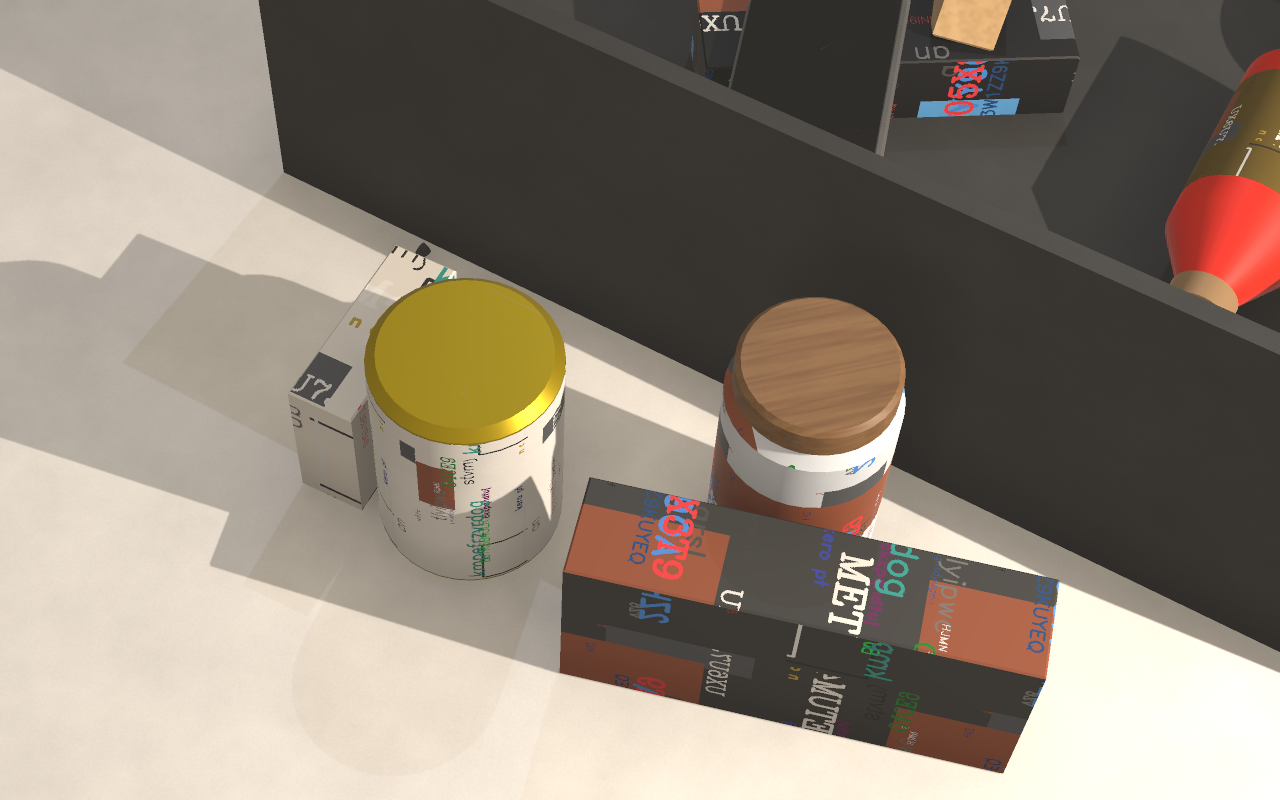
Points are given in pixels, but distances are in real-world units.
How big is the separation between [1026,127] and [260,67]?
35.8cm

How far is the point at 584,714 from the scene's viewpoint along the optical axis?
829 millimetres

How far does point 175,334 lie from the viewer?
91.8 cm

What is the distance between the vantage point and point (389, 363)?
0.78 m

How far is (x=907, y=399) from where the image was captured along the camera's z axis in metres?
0.86

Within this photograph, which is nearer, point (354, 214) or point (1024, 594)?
point (1024, 594)

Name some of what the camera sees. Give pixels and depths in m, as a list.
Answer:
- bottle (1234, 199): 0.907 m
- box (804, 625): 0.762 m

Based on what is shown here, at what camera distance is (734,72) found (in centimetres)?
94.8

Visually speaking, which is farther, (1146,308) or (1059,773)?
(1059,773)

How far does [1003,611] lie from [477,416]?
20.1cm

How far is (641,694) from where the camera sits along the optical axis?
2.739 ft

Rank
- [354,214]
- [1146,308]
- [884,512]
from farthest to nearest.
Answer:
[354,214], [884,512], [1146,308]

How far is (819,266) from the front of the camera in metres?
0.82

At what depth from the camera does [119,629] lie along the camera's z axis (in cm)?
84.0

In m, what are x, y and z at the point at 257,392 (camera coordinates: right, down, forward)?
(-0.161, -0.003, 0.904)

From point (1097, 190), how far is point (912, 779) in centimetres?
30.7

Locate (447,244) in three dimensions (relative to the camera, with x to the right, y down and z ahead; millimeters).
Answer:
(-85, -68, 945)

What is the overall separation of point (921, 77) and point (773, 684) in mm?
315
